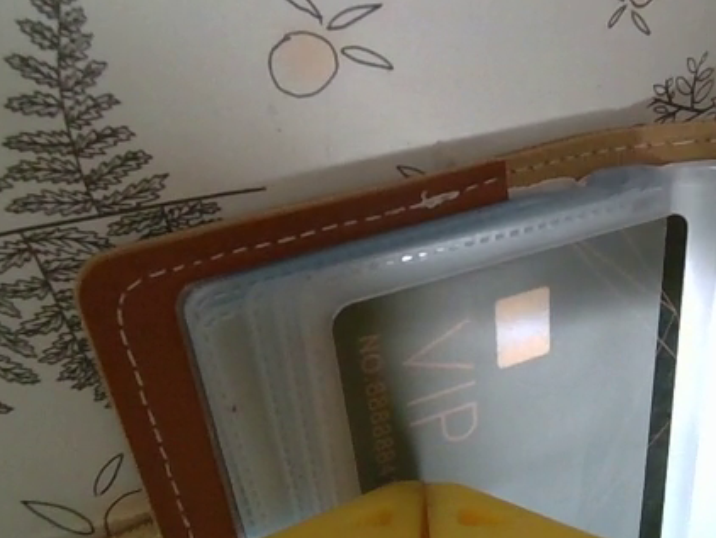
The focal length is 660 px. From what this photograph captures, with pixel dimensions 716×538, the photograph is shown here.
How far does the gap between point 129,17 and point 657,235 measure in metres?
0.073

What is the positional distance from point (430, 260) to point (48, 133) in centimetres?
4.6

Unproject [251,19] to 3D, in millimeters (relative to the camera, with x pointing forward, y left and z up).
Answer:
(78, 12, 29)

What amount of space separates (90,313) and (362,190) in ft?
0.119

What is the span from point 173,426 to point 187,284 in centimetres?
1.9

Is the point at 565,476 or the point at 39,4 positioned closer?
the point at 39,4

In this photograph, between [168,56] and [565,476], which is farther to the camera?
[565,476]

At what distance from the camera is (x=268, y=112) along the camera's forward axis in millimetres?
82

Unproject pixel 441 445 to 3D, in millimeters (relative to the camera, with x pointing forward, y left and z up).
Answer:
(92, -12, -25)

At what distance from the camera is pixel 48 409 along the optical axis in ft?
0.284

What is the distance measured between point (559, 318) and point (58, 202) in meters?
0.065

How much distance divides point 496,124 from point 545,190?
0.012 metres

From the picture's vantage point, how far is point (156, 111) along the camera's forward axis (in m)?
0.078

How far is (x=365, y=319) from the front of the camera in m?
0.083

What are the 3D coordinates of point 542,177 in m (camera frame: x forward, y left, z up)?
(0.094, -0.027, 0.013)

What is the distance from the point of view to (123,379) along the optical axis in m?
0.084

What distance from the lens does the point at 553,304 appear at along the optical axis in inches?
3.52

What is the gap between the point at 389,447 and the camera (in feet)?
0.294

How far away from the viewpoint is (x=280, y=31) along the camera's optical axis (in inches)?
3.12

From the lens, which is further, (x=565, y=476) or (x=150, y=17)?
(x=565, y=476)

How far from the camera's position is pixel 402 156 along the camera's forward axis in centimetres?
9.0
